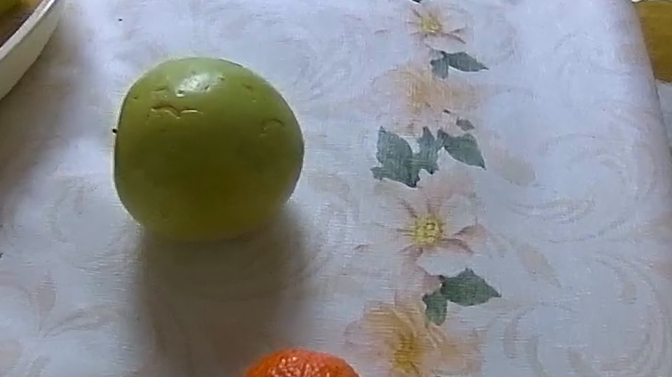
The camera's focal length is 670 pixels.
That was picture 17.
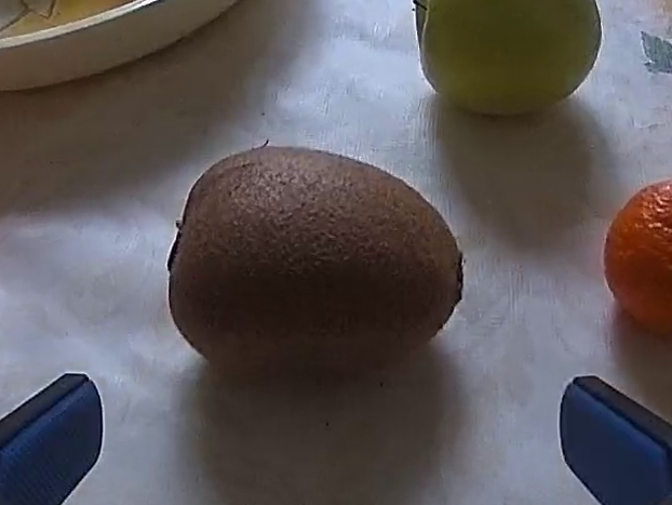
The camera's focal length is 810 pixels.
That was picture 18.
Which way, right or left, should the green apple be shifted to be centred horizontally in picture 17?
Right
